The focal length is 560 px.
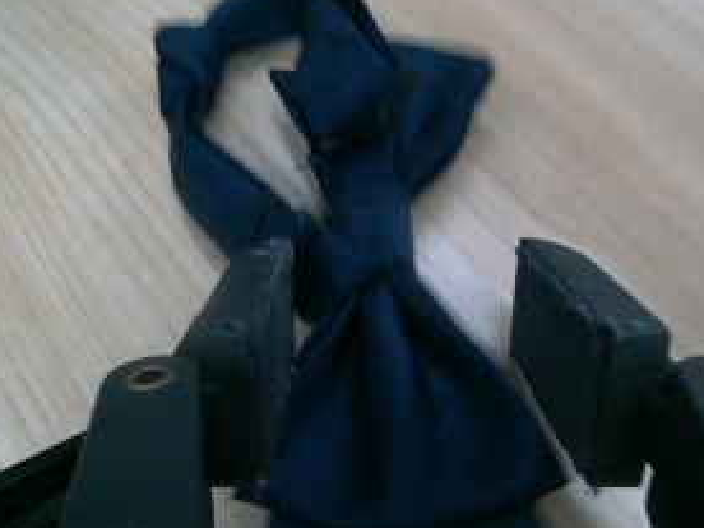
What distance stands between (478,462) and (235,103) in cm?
10.1

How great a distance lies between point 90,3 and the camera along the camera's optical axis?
0.549ft

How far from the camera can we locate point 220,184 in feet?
0.354

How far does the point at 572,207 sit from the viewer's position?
123 mm

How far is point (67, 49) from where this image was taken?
0.521ft

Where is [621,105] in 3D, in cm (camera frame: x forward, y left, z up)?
(13.4, -6.6, 3.9)

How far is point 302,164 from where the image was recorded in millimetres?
125

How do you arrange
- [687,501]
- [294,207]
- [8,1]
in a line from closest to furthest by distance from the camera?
[687,501] < [294,207] < [8,1]

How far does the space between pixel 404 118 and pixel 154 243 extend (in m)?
0.063

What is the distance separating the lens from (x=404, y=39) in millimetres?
148

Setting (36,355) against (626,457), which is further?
(36,355)

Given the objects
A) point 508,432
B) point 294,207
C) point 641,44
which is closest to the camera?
point 508,432

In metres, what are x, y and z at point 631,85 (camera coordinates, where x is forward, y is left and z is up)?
(0.137, -0.070, 0.045)

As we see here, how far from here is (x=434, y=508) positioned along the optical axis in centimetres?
8.2

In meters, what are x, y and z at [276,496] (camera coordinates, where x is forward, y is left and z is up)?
(0.085, 0.011, -0.035)

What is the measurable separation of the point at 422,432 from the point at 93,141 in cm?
11.1

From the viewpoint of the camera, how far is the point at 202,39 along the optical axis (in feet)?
0.462

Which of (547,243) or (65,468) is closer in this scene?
(65,468)

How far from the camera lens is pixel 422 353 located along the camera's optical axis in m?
0.093

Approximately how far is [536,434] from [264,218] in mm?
60

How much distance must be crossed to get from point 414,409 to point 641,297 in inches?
2.24

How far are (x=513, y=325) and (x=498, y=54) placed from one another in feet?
0.273

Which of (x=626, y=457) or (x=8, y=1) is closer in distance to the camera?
(x=626, y=457)
